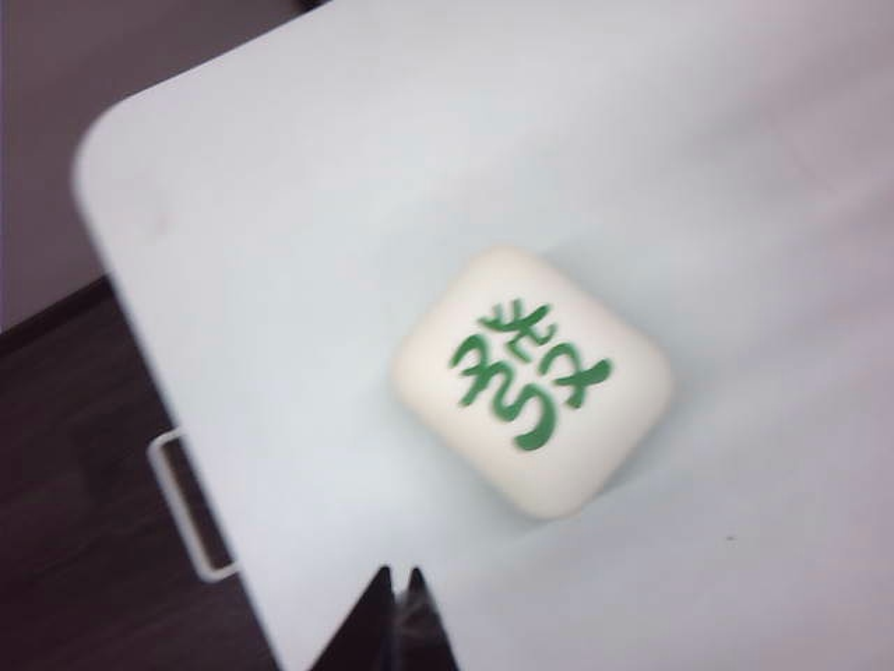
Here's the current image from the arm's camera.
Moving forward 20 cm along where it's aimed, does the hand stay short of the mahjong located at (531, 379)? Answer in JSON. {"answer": false}
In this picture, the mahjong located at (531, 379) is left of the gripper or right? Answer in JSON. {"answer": "right"}
